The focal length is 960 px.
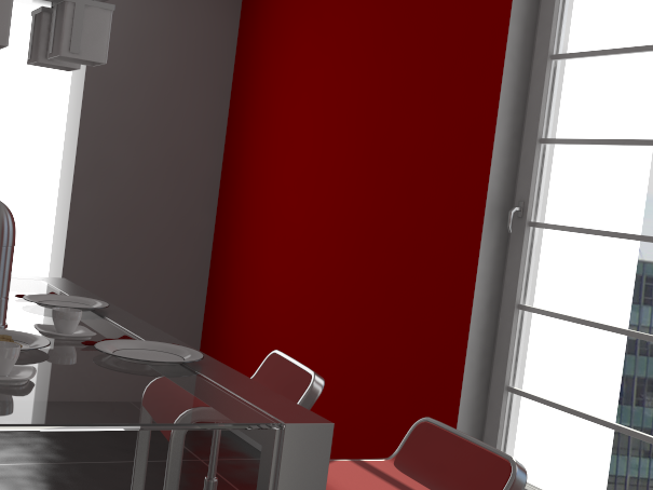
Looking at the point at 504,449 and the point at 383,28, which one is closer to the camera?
the point at 504,449

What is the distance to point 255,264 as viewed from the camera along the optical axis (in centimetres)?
527

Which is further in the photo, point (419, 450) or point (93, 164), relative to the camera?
point (93, 164)

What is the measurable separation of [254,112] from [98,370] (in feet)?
12.7

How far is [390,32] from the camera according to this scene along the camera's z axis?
429cm

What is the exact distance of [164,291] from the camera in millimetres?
5684

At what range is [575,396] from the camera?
3336mm

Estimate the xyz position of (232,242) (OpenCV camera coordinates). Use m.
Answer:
(-0.55, -0.02, 5.56)

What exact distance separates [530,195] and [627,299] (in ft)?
1.94

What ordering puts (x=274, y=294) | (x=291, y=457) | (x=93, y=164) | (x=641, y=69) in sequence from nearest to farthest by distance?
(x=291, y=457) → (x=641, y=69) → (x=274, y=294) → (x=93, y=164)

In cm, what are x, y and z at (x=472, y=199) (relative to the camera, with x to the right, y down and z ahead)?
(56, -18, 370)

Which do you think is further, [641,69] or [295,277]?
[295,277]

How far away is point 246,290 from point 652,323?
8.85 ft

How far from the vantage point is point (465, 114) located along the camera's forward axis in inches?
149

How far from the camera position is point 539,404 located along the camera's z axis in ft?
11.4

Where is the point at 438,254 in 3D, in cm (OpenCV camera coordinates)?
(45, 4, 386)

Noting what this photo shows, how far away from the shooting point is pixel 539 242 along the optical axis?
355 cm

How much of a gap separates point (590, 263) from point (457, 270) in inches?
22.9

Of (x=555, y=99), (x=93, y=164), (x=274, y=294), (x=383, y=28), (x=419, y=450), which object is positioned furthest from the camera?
(x=93, y=164)

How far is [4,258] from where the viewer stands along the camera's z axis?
1.96 m

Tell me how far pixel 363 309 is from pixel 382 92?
3.21ft

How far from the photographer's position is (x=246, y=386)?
5.69 feet

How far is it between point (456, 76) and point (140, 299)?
8.50 ft
